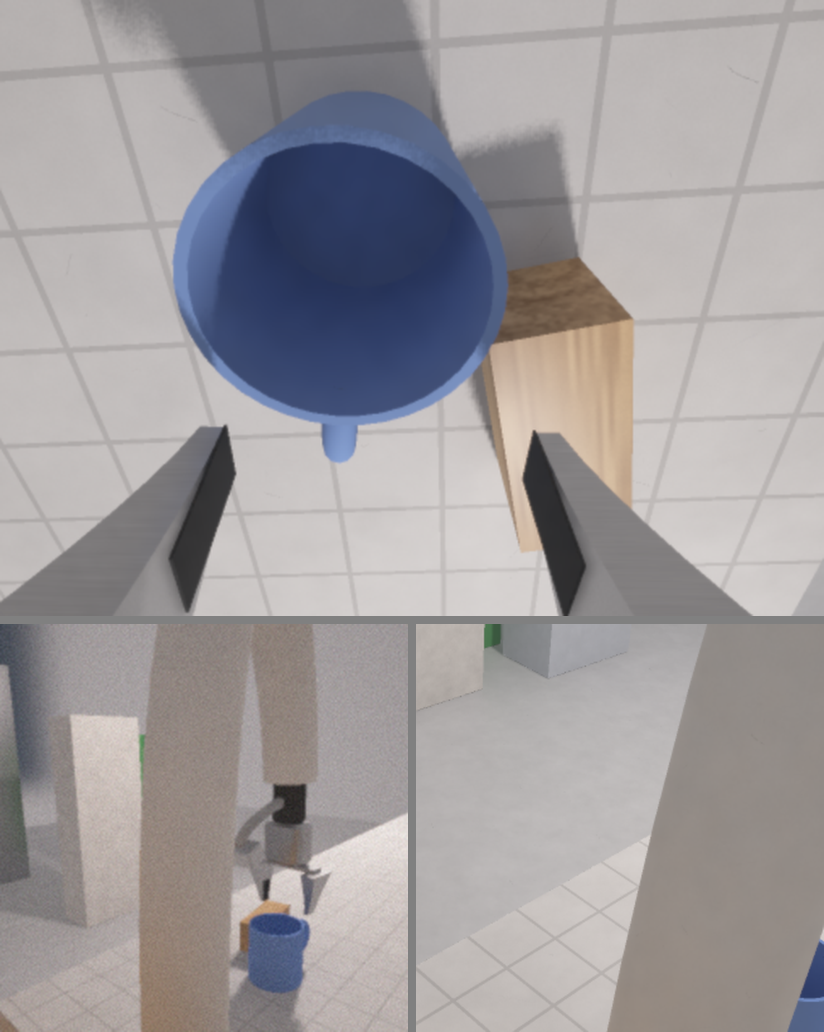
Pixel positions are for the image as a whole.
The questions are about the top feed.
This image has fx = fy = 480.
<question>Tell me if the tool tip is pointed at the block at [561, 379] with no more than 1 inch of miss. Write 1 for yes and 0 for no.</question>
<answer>0</answer>
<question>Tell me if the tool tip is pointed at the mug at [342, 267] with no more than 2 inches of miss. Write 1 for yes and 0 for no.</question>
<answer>1</answer>
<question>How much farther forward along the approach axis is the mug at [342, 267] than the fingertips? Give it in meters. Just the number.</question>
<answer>0.084</answer>
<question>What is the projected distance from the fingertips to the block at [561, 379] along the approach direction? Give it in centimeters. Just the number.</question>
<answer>4.1</answer>
